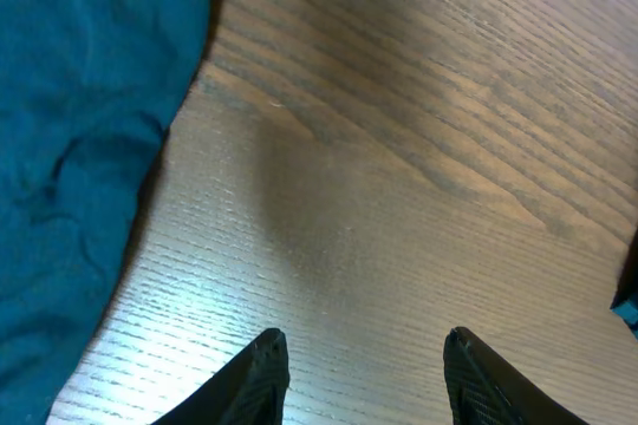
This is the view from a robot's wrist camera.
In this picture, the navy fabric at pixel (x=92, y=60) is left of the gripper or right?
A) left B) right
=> A
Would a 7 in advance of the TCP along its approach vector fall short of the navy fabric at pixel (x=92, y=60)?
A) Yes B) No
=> B
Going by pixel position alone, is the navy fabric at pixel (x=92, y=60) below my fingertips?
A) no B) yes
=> A
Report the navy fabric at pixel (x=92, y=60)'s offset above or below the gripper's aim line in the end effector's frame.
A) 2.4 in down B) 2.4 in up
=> B
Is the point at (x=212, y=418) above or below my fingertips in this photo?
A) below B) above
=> A
